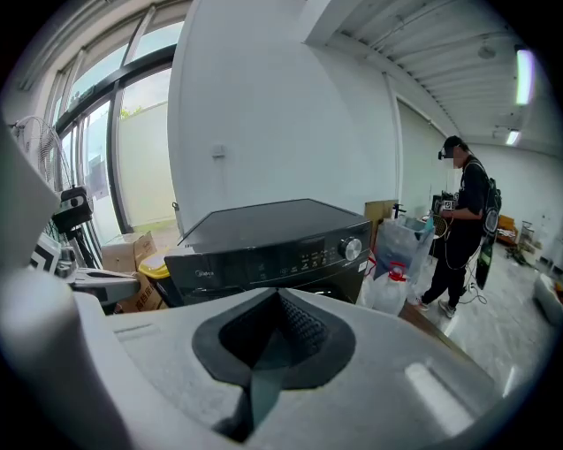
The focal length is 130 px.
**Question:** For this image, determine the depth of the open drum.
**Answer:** Not in this picture.

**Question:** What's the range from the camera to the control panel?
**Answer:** 30.3 centimetres.

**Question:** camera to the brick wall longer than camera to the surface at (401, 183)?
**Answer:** Not found.

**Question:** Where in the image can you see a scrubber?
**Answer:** Not in frame.

